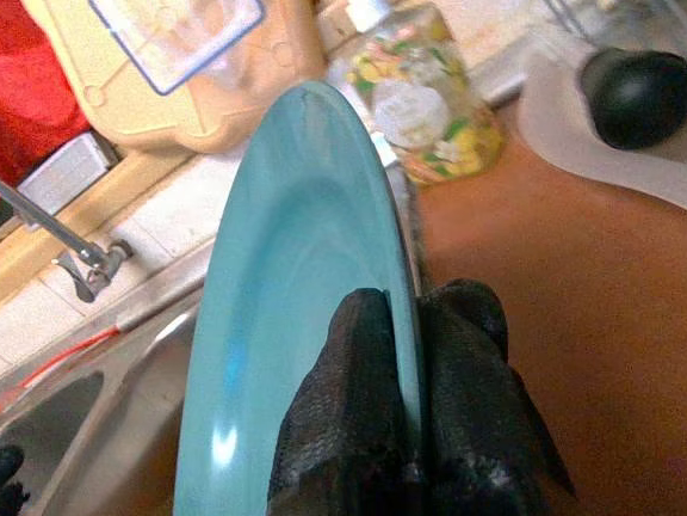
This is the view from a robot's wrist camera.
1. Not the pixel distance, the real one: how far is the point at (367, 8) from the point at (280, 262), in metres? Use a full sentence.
The 3D distance between the point at (367, 8) and the point at (280, 262) comes to 0.216 metres.
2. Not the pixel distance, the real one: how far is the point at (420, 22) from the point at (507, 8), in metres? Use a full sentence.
The 3D distance between the point at (420, 22) and the point at (507, 8) comes to 0.146 metres.
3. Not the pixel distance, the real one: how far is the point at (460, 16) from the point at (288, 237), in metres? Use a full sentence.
The 3D distance between the point at (460, 16) and the point at (288, 237) comes to 0.332 metres.
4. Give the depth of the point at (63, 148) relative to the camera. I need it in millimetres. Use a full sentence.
The estimated depth of the point at (63, 148) from the camera is 587 millimetres.
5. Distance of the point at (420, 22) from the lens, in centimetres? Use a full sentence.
The point at (420, 22) has a depth from the camera of 32.2 centimetres.
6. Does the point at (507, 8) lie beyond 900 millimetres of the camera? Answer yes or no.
No
